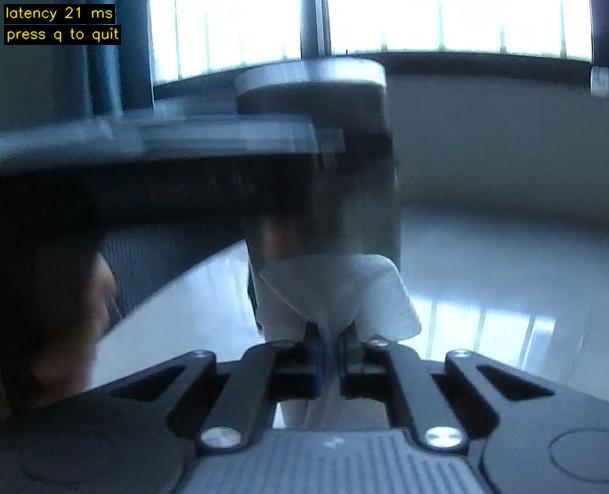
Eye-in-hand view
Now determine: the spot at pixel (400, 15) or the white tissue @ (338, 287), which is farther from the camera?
the spot at pixel (400, 15)
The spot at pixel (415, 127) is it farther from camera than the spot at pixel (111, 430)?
yes
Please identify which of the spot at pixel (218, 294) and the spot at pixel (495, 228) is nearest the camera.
the spot at pixel (218, 294)
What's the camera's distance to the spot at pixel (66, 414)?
5.8 centimetres
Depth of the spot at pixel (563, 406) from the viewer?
5.4 centimetres
